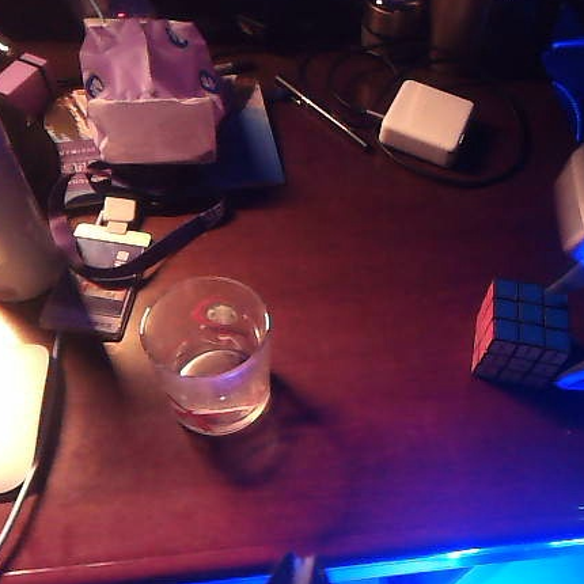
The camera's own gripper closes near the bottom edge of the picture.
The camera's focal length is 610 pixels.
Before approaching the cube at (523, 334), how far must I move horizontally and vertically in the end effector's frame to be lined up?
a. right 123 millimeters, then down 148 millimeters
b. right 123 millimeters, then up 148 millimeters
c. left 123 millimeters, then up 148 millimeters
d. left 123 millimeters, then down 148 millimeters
a
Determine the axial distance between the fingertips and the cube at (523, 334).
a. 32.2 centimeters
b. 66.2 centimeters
a
